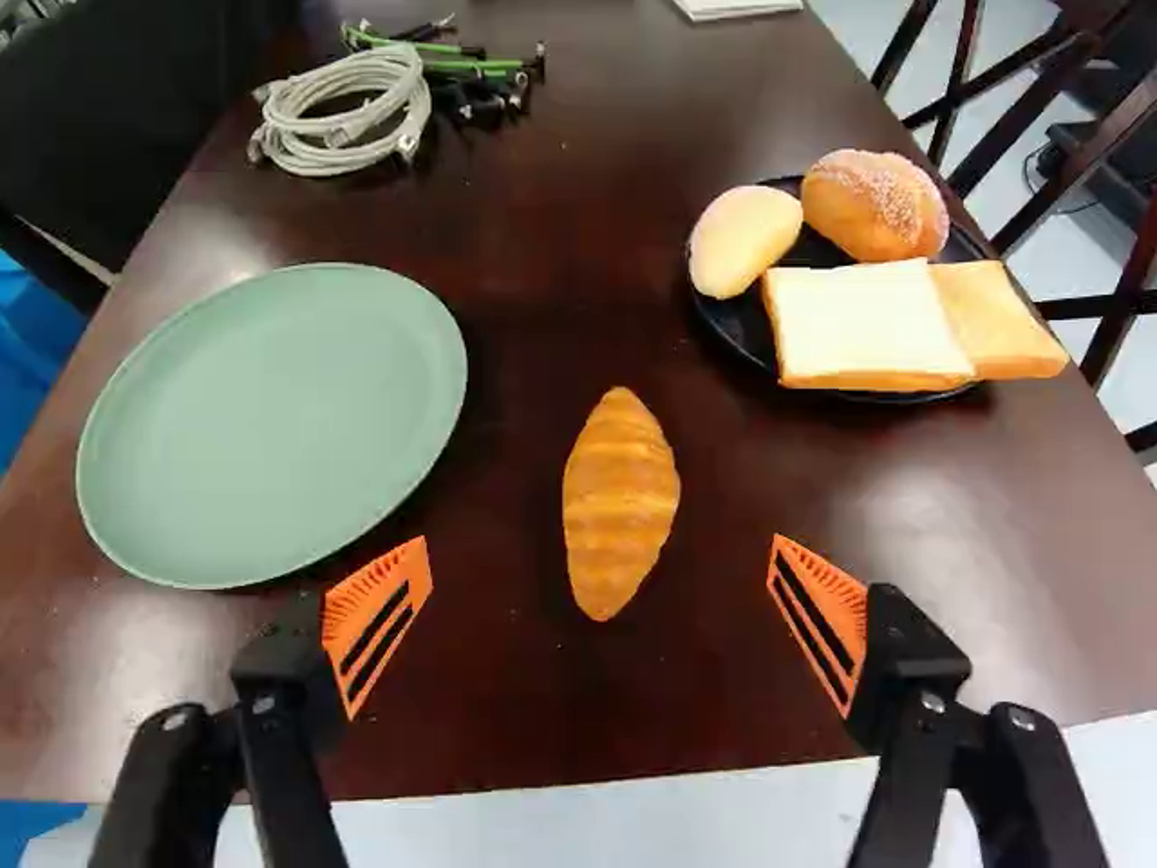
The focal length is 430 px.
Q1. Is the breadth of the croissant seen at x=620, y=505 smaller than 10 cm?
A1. Yes.

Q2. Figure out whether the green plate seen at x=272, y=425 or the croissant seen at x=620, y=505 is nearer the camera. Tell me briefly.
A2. It looks like the croissant is nearer.

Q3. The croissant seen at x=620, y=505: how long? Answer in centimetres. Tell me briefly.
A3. Around 13.3 cm long.

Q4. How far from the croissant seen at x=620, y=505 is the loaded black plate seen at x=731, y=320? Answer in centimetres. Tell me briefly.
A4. It comes to 18.9 cm.

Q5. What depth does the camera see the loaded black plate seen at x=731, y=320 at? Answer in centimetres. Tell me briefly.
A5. Looks like 33.1 cm.

